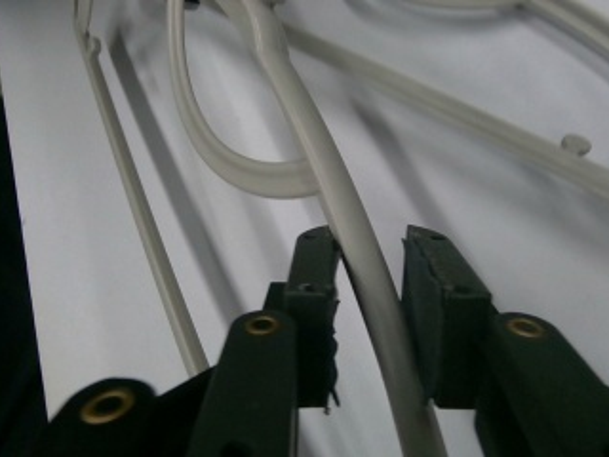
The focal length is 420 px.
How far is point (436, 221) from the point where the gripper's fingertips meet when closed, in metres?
0.074

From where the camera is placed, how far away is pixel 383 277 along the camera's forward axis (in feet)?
0.299

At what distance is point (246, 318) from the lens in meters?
0.072

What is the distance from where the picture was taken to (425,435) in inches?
3.19

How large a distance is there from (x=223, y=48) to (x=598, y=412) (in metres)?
0.245

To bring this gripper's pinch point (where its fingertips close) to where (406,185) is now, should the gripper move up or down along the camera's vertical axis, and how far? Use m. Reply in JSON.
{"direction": "up", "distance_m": 0.026}

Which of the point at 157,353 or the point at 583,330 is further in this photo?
the point at 157,353

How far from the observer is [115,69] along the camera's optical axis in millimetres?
258

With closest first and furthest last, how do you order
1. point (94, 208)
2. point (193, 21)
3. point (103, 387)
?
1. point (103, 387)
2. point (94, 208)
3. point (193, 21)

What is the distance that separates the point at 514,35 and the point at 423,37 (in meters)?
0.044

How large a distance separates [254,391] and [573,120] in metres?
0.185

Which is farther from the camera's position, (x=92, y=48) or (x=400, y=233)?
(x=92, y=48)

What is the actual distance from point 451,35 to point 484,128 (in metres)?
0.075

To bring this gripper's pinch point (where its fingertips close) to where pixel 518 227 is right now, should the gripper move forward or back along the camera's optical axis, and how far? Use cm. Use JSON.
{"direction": "forward", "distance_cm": 5.2}

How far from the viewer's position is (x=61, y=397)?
188 millimetres

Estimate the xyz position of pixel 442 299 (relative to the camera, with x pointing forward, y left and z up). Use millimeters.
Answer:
(73, -25, -13)

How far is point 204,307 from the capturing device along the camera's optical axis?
0.186m

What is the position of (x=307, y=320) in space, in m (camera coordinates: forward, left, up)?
(0.075, -0.001, -0.017)

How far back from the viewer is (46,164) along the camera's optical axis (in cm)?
24.5

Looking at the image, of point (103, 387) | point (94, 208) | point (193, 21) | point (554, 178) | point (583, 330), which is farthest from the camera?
point (193, 21)

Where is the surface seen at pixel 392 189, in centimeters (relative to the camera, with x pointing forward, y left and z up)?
(18.3, -4.0, 1.7)

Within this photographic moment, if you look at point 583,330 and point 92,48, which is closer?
point 583,330

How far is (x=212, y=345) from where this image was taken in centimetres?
17.9

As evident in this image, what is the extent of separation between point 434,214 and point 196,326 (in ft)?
0.374

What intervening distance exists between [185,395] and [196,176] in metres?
0.161

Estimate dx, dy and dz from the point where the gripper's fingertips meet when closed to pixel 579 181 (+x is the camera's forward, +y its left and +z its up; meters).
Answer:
(0.031, -0.084, 0.023)

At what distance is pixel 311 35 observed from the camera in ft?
0.735
